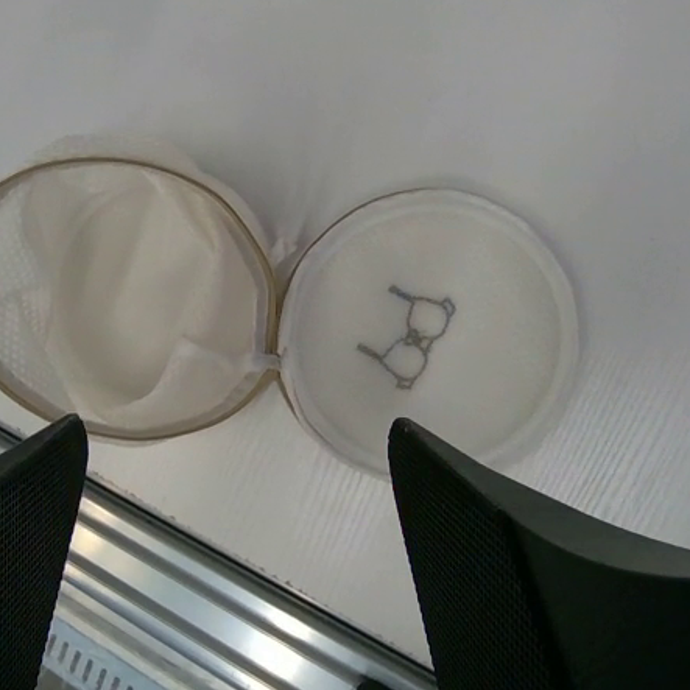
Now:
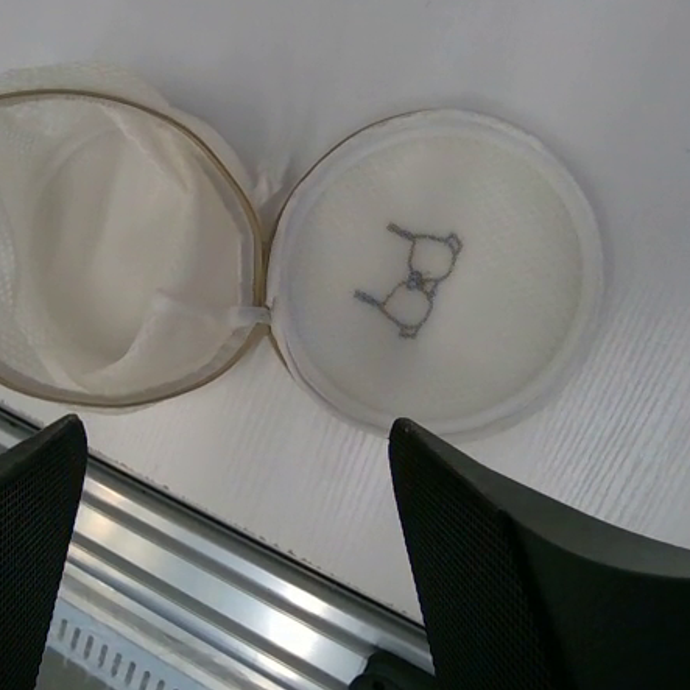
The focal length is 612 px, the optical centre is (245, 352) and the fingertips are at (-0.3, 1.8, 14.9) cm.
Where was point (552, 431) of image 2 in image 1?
[531, 480]
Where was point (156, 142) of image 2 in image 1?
[189, 205]
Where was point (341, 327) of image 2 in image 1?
[344, 376]
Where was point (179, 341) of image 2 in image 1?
[198, 383]
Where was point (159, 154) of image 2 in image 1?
[191, 216]
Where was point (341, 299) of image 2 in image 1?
[345, 351]
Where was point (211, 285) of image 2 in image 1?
[229, 333]
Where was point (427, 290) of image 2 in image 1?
[423, 347]
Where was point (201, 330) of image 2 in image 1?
[218, 373]
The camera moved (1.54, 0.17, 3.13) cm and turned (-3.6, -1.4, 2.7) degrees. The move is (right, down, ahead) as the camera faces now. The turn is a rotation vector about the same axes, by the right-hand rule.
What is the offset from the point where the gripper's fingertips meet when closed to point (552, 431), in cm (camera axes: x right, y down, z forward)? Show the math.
Same point in image 1: (531, 480)
Lens distortion: small
With the camera's turn undone = (531, 480) rotated by (3.6, 1.4, -2.7) degrees = (551, 428)
Shift in y = 428 - 431 = -3 px, too small to triangulate
Estimated depth ≈ 28.9 cm
Right of the camera = (x - centre x) × depth / focal length = (552 - 245) × 28.9 / 612 = 14.5 cm
Down from the camera = (y - centre y) × depth / focal length = (431 - 352) × 28.9 / 612 = 3.7 cm
Offset = (right, down, depth) - fingertips = (14.5, 3.7, 28.9) - (-0.3, 1.8, 14.9) = (14.8, 1.9, 14.0) cm
Would closing now pinch that exact spot? no
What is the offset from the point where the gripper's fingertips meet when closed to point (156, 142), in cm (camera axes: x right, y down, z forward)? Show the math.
Same point in image 1: (189, 205)
Lens distortion: small
With the camera's turn undone = (189, 205) rotated by (3.6, 1.4, -2.7) degrees = (195, 167)
Shift in x = 195 - 156 = 39 px
Pixels from centre = 195 - 245 = -50 px
Depth = (focal length × move right - pixels from centre × move ahead) / shift = (612 × 1.54 - (-50) × 3.13) / 39 = (942.48 - (-156.5)) / 39 = 1098.98 / 39 = 28.2 cm
Right of the camera = (x - centre x) × depth / focal length = (156 - 245) × 28.2 / 612 = -4.1 cm
Down from the camera = (y - centre y) × depth / focal length = (142 - 352) × 28.2 / 612 = -9.7 cm
Offset = (right, down, depth) - fingertips = (-4.1, -9.7, 28.2) - (-0.3, 1.8, 14.9) = (-3.8, -11.5, 13.3) cm
Would closing now pinch that exact spot? no
